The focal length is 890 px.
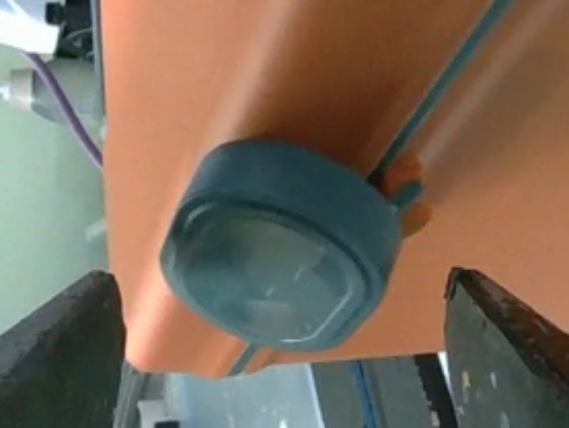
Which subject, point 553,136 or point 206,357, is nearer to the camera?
point 553,136

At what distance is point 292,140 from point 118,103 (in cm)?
10.4

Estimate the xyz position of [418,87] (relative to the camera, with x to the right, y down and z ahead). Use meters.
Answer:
(0.018, -0.018, 0.122)

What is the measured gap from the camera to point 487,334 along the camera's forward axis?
11.7 centimetres

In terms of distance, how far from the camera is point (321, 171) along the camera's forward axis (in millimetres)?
130

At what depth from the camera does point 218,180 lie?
5.21 inches

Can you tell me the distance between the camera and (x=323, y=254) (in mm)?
131

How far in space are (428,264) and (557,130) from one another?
0.050m

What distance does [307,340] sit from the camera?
151 millimetres

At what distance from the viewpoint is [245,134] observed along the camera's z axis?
13.2cm

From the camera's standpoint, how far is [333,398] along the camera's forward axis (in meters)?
0.496

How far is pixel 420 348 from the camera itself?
9.27 inches

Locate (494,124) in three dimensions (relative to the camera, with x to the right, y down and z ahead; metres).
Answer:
(0.032, -0.014, 0.136)

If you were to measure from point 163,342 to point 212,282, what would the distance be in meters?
0.059

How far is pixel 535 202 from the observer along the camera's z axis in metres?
0.165

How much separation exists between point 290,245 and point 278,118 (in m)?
0.019

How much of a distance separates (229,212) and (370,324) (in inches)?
3.46

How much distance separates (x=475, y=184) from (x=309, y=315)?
0.124ft

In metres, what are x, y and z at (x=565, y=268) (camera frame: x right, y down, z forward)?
(0.064, 0.012, 0.202)
